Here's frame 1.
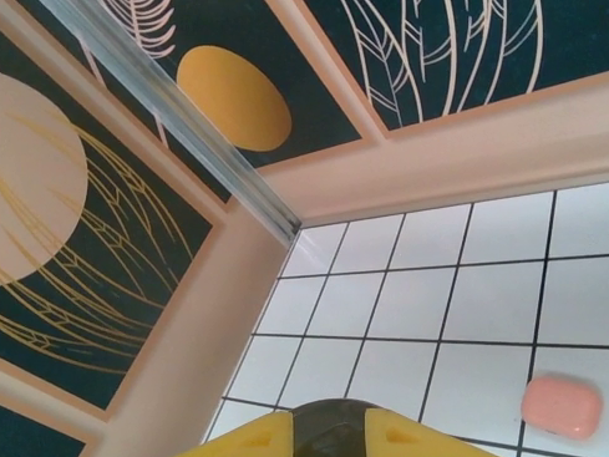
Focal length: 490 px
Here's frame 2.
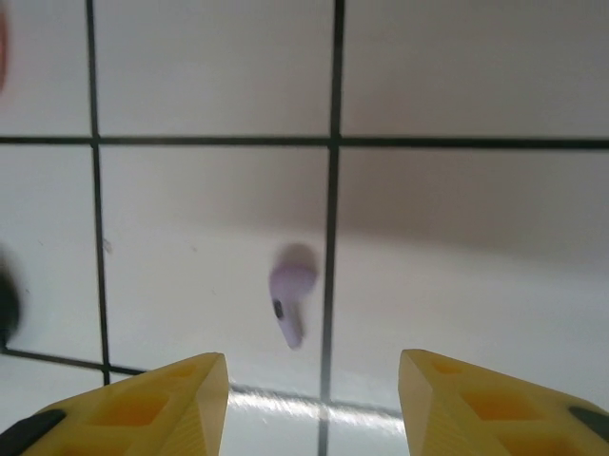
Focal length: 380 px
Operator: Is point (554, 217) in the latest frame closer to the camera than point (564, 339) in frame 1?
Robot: Yes.
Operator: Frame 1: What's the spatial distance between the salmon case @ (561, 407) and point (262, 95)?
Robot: Roughly 509 millimetres.
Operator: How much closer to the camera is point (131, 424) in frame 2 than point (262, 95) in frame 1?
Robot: 611 millimetres.
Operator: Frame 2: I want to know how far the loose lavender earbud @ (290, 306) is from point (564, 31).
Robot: Roughly 127 millimetres.
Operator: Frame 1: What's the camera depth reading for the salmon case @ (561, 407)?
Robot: Roughly 386 millimetres.
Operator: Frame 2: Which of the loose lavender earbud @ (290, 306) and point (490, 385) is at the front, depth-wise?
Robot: Point (490, 385).
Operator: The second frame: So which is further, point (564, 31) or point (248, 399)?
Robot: Point (248, 399).
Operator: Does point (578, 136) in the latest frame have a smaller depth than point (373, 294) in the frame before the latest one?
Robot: Yes.
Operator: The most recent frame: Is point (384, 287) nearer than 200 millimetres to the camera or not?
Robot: Yes.
